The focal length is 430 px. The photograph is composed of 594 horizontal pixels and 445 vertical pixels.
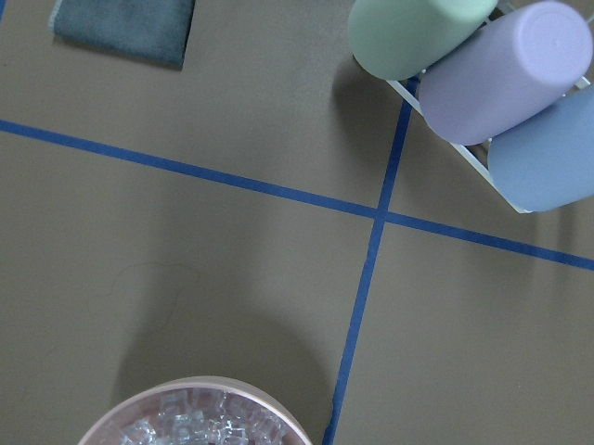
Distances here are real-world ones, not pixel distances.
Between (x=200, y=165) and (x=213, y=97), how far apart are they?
6.5cm

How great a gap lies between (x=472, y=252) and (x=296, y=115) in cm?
21.2

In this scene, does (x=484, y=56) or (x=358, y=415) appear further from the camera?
(x=358, y=415)

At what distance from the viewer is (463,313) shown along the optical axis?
0.405 meters

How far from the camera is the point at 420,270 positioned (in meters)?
0.405

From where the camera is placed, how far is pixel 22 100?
40.4 cm

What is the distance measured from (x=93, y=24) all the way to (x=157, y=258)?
0.738ft

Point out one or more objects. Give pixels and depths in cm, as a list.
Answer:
- cup rack (479, 167): 40.2 cm

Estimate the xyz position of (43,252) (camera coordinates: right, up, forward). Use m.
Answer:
(-0.239, -0.030, 0.401)

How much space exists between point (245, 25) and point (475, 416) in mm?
429

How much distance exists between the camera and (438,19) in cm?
26.3

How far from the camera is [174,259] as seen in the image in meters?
0.403

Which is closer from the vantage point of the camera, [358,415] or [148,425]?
[148,425]

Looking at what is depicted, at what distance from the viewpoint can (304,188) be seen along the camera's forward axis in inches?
15.97

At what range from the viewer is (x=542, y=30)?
25.7cm

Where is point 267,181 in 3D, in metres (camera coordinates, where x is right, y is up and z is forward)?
(-0.029, 0.038, 0.406)

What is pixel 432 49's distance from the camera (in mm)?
293

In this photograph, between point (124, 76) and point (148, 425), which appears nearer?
point (148, 425)
